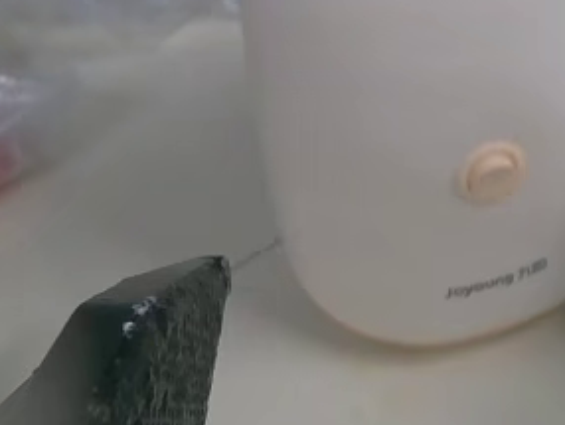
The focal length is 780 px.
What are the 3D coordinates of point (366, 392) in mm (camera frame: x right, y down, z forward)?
(30, 65, 280)

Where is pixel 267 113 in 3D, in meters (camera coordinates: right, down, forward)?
(-0.005, -0.032, 0.253)

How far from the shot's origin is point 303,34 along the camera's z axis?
8.71 inches

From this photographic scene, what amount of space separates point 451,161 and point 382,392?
9.6cm

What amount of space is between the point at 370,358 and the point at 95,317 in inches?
8.75

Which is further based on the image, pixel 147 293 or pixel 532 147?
pixel 532 147

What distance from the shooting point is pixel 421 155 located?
0.750 ft

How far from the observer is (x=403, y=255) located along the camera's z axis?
0.254 meters

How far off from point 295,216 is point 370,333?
0.172 ft

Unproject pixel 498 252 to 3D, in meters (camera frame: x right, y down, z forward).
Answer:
(0.071, 0.013, 0.250)

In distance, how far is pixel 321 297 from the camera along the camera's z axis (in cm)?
29.0

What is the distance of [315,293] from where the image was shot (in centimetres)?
29.1

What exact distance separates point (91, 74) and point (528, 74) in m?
0.325

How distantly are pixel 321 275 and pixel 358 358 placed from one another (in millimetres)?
37

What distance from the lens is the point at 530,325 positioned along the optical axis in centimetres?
28.0

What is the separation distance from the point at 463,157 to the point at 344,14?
0.054 m

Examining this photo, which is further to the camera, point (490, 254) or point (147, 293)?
point (490, 254)

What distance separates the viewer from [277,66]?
23.5cm

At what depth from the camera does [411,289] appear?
0.860 ft

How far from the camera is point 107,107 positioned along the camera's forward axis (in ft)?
1.487
